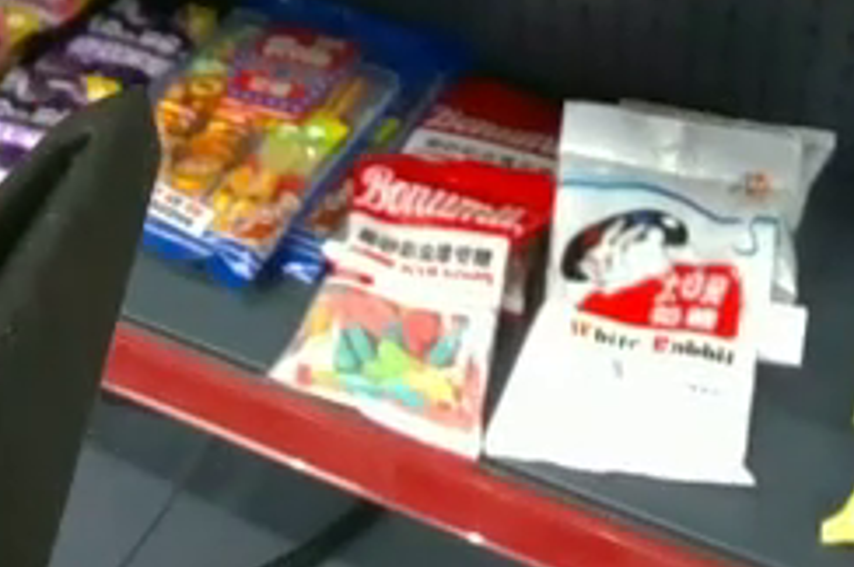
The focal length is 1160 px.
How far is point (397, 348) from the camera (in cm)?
64.3
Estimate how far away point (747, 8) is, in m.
0.71
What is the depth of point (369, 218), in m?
0.69
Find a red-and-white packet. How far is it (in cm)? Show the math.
Position in the image: (393, 341)
Edges: (373, 416), (458, 161)
Size in the image = sqrt((458 - 373)**2 + (416 - 161)**2) = 269 px
True size ~ 16.3 cm
Depth = focal length * true size / size in the image = 1160 * 16.3 / 269 = 70.3 cm
